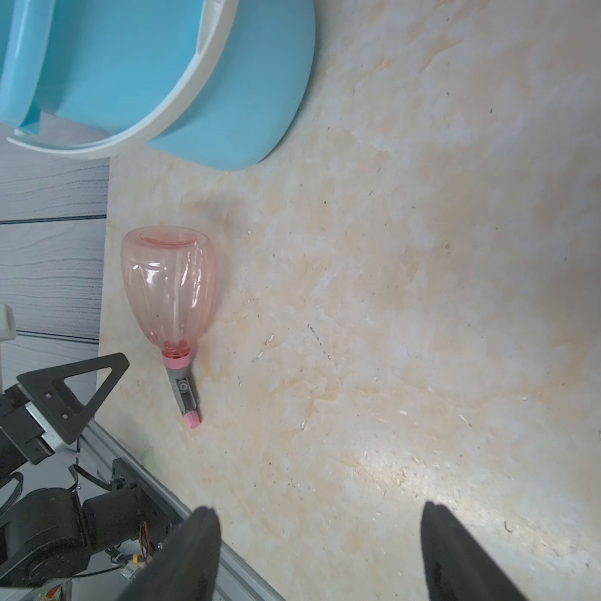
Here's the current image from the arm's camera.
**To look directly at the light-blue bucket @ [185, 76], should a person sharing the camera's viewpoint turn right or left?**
Left.

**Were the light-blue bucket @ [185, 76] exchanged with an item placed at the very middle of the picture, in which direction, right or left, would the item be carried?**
Left.

